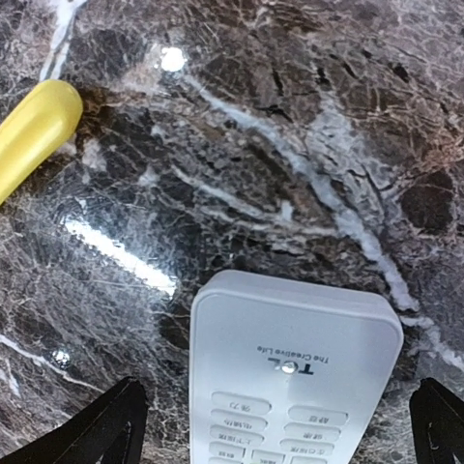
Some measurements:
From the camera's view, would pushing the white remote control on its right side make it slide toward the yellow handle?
yes
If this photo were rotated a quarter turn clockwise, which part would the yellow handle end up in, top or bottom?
top
